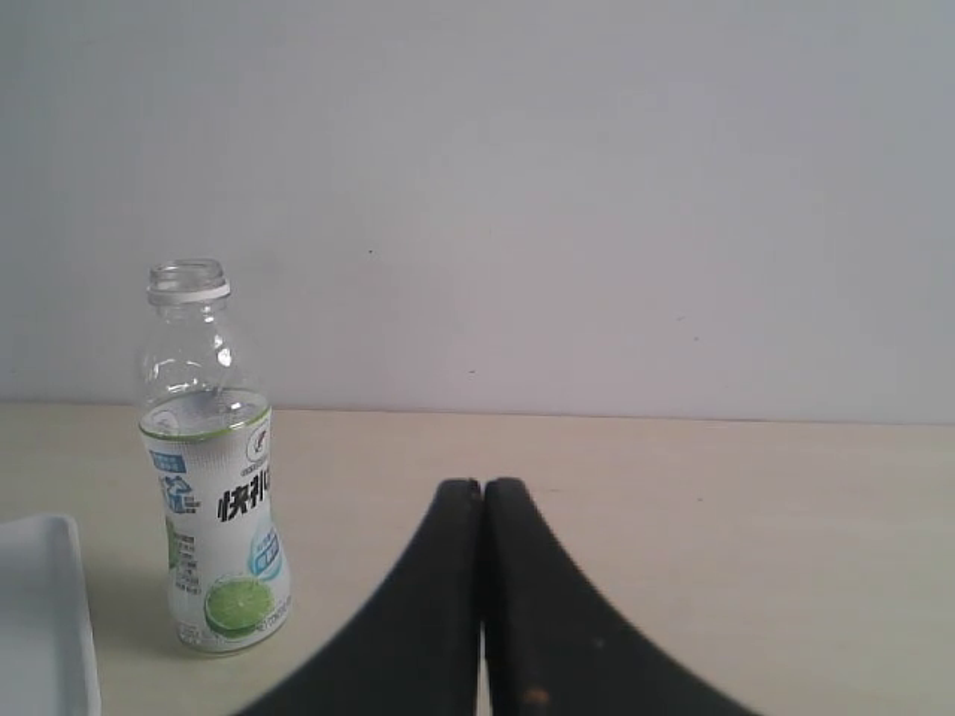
Which is the shorter object by length in real life, the bottle or the cap at pixel (181, 282)?
The cap.

Assuming the bottle stays put, should the cap at pixel (181, 282) be carried down or up in the picture to reach it?
Down.

In the image, is the bottle down or up with respect to the label?
Up.

